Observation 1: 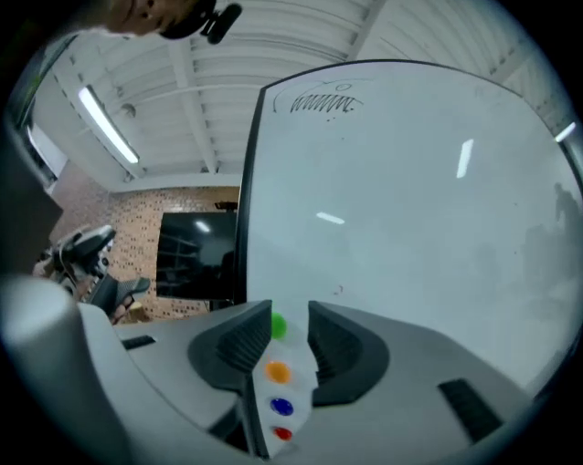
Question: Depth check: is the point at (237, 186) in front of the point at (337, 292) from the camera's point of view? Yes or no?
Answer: no

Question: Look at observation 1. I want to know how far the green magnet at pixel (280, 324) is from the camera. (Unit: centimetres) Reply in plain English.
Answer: In camera coordinates, the green magnet at pixel (280, 324) has a depth of 12.1 centimetres.

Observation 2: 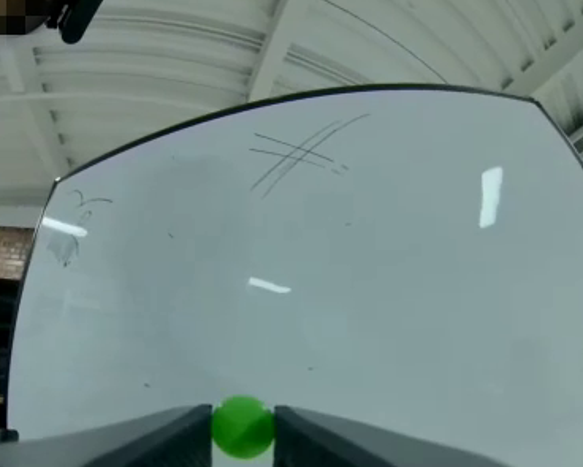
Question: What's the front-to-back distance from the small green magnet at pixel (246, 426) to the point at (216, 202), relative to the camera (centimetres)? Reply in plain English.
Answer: The point at (216, 202) sits deeper in the scene than the small green magnet at pixel (246, 426), by 25.5 centimetres.

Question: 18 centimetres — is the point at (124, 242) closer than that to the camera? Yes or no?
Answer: no

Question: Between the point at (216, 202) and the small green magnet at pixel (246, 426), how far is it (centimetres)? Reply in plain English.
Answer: From the small green magnet at pixel (246, 426) to the point at (216, 202) it is 30.0 centimetres.

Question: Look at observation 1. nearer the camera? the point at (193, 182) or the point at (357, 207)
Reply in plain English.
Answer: Measured from the camera, the closer of the point at (193, 182) and the point at (357, 207) is the point at (357, 207).

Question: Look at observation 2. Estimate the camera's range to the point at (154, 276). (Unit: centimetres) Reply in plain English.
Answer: The distance between the lens and the point at (154, 276) is 28.6 centimetres.

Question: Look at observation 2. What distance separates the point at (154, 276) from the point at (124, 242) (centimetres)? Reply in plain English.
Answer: A string stretched from the point at (154, 276) to the point at (124, 242) would measure 9.6 centimetres.

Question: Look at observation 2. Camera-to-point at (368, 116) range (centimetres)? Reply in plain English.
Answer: The range from the camera to the point at (368, 116) is 39.3 centimetres.

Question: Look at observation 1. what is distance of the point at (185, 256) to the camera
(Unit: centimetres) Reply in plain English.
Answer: In camera coordinates, the point at (185, 256) has a depth of 89.3 centimetres.

